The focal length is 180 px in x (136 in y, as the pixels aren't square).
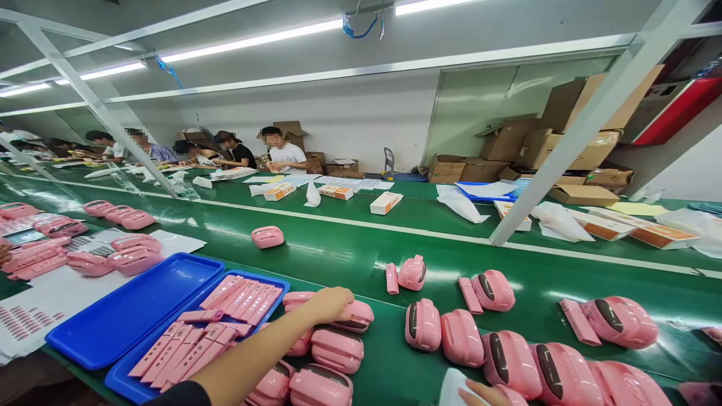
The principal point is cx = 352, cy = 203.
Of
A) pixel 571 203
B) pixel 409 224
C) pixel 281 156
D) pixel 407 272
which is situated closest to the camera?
pixel 407 272

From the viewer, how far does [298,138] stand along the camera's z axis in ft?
10.384

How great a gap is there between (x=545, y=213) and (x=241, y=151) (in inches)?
111.16

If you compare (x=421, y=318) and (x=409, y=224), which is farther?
(x=409, y=224)

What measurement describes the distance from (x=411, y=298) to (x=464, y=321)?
0.615 feet

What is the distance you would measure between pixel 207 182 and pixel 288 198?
2.774ft

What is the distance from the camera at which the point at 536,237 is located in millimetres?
814

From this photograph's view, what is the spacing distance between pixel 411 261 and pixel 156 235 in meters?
1.185

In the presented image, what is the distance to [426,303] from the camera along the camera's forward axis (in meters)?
0.420

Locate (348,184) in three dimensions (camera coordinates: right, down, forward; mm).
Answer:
(-29, -205, 1424)

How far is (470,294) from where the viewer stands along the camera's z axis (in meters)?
0.529

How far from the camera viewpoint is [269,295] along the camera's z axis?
53.9 cm

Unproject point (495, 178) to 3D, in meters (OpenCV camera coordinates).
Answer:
(2.170, -0.513, 2.669)

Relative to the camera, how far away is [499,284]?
486 mm

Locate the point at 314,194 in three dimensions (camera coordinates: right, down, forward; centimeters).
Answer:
(-24.2, -8.0, 115.9)

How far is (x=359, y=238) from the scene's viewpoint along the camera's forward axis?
809mm

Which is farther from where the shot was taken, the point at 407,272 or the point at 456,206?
the point at 456,206

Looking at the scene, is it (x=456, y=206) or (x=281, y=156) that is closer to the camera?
(x=456, y=206)

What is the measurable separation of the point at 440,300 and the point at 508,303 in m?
0.184

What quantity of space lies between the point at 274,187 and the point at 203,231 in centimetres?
53.5

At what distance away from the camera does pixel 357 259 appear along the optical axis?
679 mm

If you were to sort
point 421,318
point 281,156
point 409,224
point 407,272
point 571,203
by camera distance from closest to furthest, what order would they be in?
1. point 421,318
2. point 407,272
3. point 409,224
4. point 571,203
5. point 281,156

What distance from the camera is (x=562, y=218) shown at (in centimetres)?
89.4
